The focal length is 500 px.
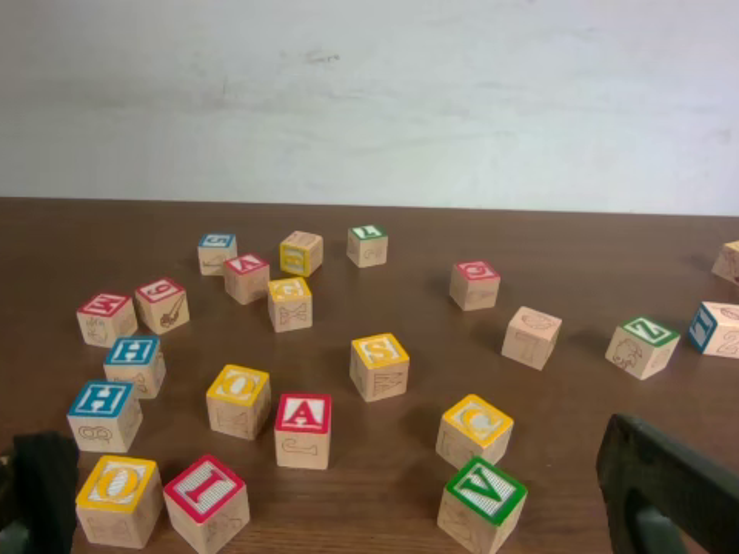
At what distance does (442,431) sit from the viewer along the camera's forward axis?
0.969 ft

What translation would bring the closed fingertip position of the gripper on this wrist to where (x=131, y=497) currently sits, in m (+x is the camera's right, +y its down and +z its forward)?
(-0.105, 0.073, 0.136)

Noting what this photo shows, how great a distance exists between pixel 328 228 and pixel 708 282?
37.8cm

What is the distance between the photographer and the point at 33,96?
0.54m

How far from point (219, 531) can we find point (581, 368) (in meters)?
0.28

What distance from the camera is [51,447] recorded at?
7.7 cm

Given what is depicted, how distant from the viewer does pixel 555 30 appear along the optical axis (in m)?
0.53

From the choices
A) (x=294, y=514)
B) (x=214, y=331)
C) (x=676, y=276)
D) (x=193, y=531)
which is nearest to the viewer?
(x=193, y=531)

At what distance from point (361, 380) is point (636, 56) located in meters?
0.46

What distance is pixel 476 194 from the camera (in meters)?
0.62

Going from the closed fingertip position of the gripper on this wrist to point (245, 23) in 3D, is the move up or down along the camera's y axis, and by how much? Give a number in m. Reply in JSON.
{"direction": "up", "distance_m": 0.300}

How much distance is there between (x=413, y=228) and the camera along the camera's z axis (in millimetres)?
574

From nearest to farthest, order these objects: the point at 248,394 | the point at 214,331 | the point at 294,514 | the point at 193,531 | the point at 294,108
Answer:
1. the point at 193,531
2. the point at 294,514
3. the point at 248,394
4. the point at 214,331
5. the point at 294,108

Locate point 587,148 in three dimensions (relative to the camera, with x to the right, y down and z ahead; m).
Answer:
(0.248, -0.148, 0.598)

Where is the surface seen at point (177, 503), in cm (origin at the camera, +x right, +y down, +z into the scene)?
(-9.1, 10.8, 22.9)

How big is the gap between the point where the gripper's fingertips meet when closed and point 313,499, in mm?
199

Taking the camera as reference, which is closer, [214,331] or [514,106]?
[214,331]

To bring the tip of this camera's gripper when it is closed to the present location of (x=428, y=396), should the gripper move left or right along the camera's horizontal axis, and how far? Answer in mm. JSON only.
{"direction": "right", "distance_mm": 50}

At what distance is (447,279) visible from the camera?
1.586 feet

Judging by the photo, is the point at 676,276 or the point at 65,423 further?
the point at 676,276

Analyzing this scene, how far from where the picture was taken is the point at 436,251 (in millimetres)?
529

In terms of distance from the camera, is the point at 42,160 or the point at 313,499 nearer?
the point at 313,499

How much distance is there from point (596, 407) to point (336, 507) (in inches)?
7.56

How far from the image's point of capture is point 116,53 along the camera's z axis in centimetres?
52.2

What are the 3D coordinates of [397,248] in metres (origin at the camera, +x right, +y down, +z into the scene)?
(0.028, -0.030, 0.531)

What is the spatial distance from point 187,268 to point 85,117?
0.25 meters

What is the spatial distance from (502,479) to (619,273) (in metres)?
0.33
